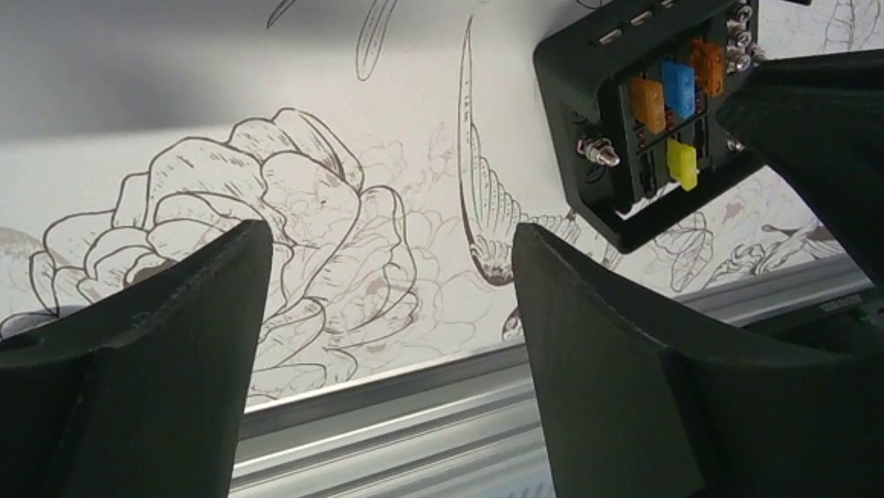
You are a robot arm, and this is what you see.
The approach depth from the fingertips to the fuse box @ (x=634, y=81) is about 6.2 centimeters.
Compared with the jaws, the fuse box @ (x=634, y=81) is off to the right.
